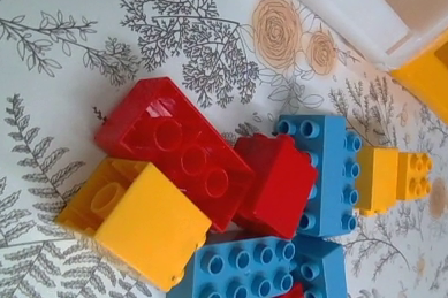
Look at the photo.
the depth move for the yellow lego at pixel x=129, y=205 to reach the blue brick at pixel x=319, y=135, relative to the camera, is farther
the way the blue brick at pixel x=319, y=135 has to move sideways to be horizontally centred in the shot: left.
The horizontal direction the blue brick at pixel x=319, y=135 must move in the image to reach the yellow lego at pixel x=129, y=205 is left.
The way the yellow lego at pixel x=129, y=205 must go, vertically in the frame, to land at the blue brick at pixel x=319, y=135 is up.
